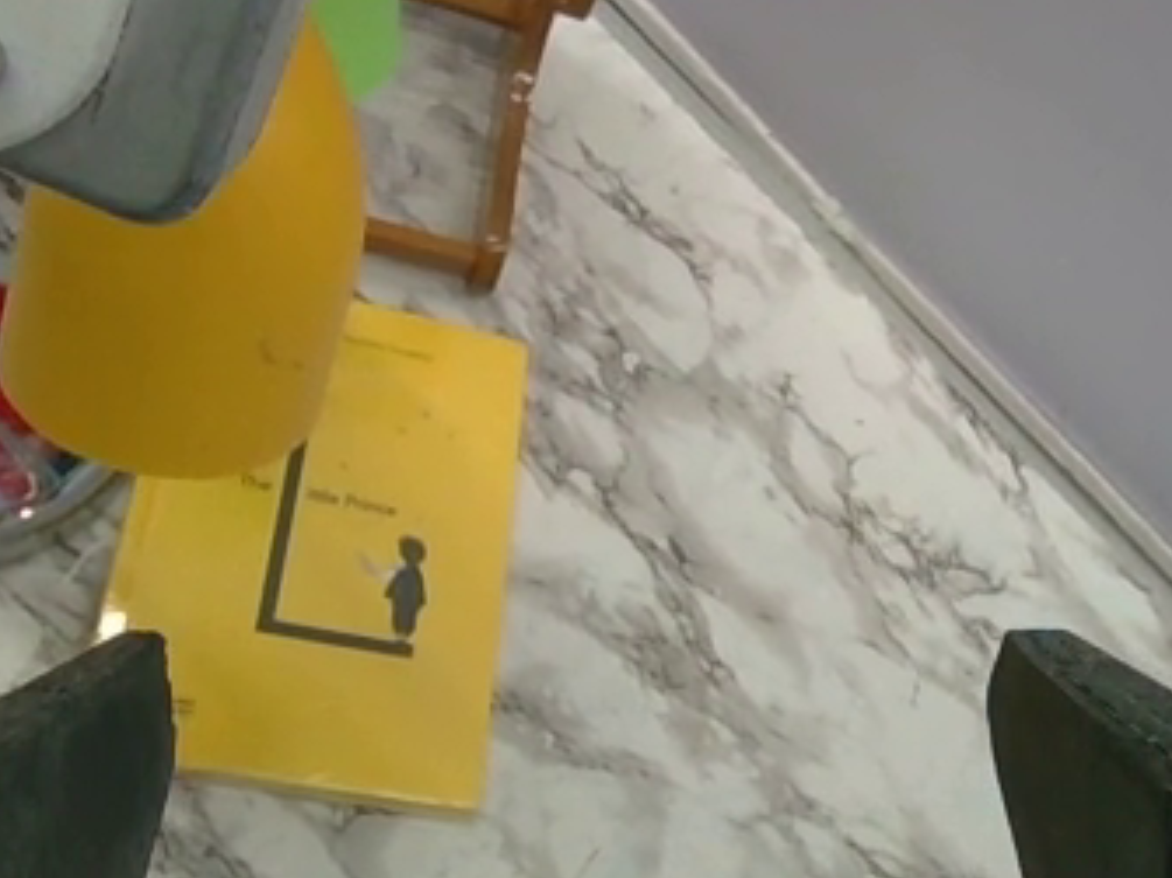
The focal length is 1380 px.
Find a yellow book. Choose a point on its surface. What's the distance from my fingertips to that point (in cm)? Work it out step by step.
Where the fingertips would meet: pixel (583, 655), depth ≈ 14.9 cm
Yellow book: pixel (327, 592), depth ≈ 53.3 cm
Ahead = object depth - fingertip depth = 53.3 - 14.9 = 38.4 cm
Right of the fingertips ≈ -11.7 cm
Down from the fingertips ≈ 2.3 cm
Straight-line distance = √(ahead² + right² + down²) = √(38.4² + (-11.7)² + 2.3²) = 40.2 cm
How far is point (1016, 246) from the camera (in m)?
0.707
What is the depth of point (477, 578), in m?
0.560
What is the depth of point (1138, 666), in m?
0.678
